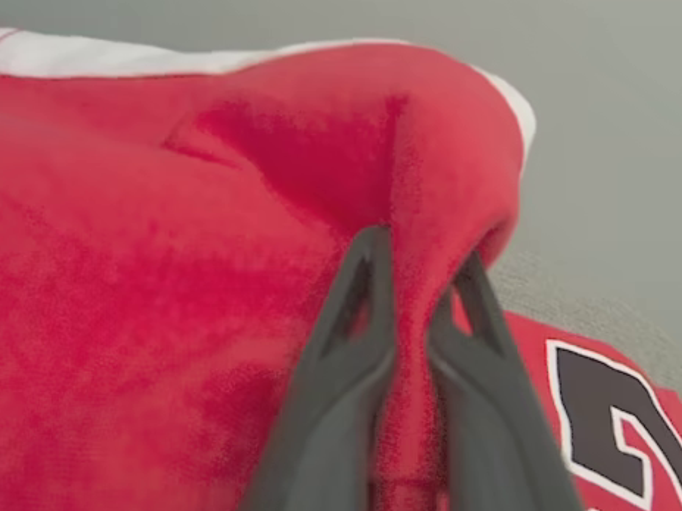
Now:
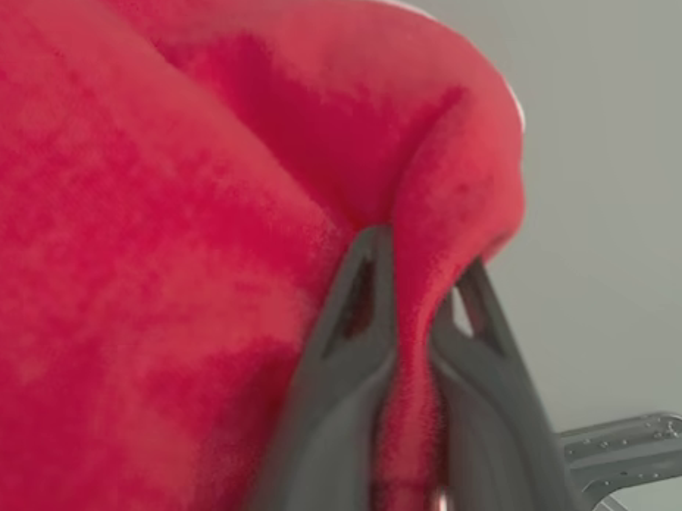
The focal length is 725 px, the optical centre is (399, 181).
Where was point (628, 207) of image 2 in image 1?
out of view
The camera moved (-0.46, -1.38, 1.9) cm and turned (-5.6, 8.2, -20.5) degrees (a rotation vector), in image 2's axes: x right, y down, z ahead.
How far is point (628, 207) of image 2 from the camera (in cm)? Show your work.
In image 1: out of view, so can't triangulate
Estimated depth ≈ 51.9 cm
